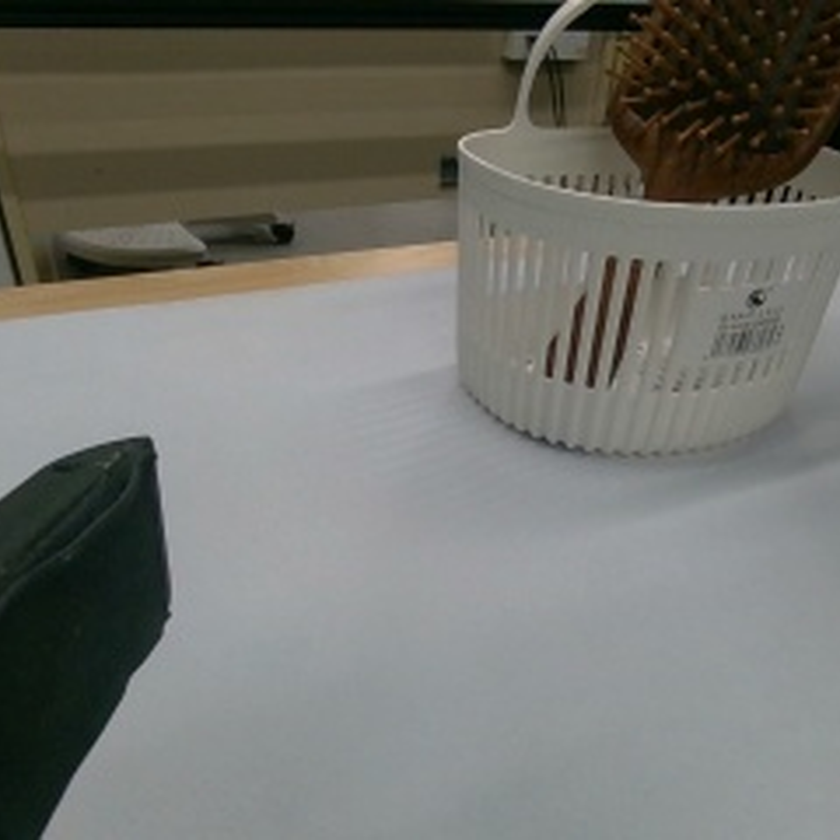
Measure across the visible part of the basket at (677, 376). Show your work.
Real span ≈ 15.4 cm
Opposite edges: (459, 159), (804, 366)
Apparent span = √((804 - 459)² + (366 - 159)²) = 402 px
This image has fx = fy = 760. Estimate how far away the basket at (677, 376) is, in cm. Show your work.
Distance = focal length · real span / apparent span = 760 · 15.4 / 402 = 29.1 cm
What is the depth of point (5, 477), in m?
0.267
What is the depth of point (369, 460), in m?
0.287
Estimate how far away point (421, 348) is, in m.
0.367
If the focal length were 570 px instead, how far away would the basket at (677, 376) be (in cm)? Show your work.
Distance = focal length · real span / apparent span = 570 · 15.4 / 402 = 21.8 cm
